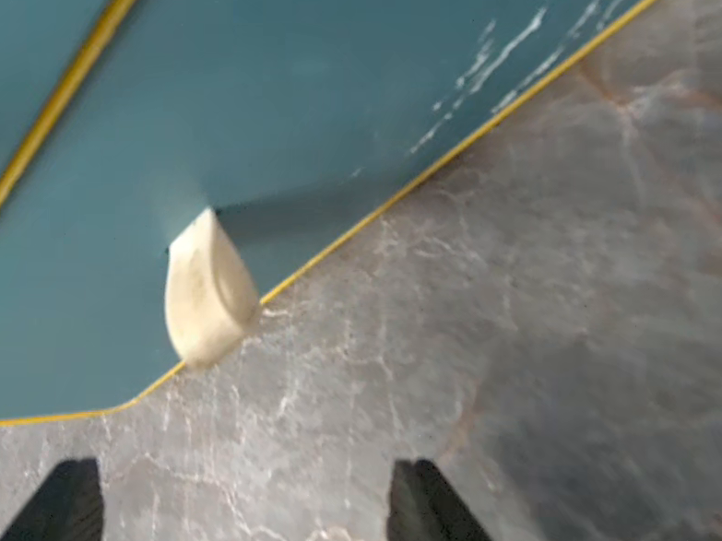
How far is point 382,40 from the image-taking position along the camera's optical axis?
0.259 feet

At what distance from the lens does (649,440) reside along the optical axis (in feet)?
0.328

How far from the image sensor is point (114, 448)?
0.621ft

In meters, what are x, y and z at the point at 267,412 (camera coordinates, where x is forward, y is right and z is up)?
(0.148, -0.022, -0.029)

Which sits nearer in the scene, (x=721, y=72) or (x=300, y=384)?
(x=721, y=72)

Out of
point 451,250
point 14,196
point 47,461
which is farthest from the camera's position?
point 47,461

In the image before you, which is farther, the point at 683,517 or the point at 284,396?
the point at 284,396

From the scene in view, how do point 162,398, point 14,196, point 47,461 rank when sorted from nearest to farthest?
point 14,196
point 162,398
point 47,461

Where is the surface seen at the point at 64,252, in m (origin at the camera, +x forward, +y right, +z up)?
(0.093, -0.047, 0.002)

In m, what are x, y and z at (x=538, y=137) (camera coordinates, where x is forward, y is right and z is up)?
(0.109, 0.028, 0.021)

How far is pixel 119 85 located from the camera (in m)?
0.066

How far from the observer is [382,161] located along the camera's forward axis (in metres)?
0.108

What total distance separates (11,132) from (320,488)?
3.80 inches

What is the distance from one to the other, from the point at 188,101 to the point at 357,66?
23 millimetres

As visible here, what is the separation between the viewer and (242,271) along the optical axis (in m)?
0.101

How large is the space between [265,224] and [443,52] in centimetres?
4.3

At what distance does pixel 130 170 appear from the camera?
8.2cm

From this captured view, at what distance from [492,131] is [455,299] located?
0.029 metres

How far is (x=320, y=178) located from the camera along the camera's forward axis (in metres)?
0.105

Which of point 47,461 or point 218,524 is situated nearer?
point 218,524

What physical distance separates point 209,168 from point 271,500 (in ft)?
0.273

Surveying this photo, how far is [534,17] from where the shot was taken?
3.49 inches

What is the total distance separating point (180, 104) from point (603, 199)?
2.58 inches
